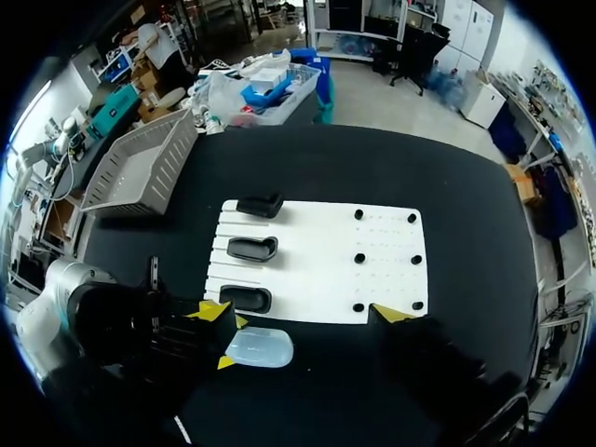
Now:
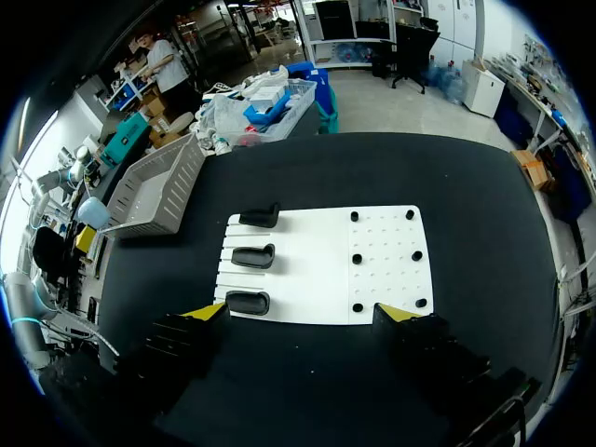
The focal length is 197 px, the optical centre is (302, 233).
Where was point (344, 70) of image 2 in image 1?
[344, 61]
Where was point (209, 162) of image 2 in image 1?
[201, 141]
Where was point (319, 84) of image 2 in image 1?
[322, 72]
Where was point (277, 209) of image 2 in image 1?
[280, 199]
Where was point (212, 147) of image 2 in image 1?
[203, 125]
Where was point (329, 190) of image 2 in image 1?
[332, 184]
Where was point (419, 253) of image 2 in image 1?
[419, 257]
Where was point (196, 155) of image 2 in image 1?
[190, 133]
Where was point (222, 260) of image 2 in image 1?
[214, 249]
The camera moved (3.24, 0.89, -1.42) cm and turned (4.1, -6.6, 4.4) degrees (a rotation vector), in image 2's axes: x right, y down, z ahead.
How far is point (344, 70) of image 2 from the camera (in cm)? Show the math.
In image 1: (344, 61)
Lens distortion: too large to triangulate
Depth by eye: about 215.3 cm
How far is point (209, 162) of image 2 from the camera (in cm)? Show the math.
In image 1: (201, 141)
Lens distortion: too large to triangulate
Depth by eye: about 42.1 cm
